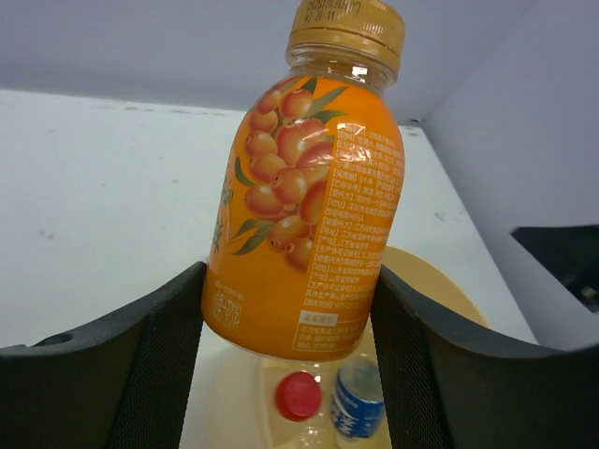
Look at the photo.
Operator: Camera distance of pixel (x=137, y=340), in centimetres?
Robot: 8.5 centimetres
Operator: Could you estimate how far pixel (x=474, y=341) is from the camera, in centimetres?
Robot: 7.2 centimetres
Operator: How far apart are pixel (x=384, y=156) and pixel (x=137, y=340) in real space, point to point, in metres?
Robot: 0.084 metres
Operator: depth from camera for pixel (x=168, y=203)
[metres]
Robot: 0.530 metres
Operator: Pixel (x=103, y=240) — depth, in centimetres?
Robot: 46.6 centimetres
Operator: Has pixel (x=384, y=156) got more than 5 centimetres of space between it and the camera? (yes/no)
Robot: yes
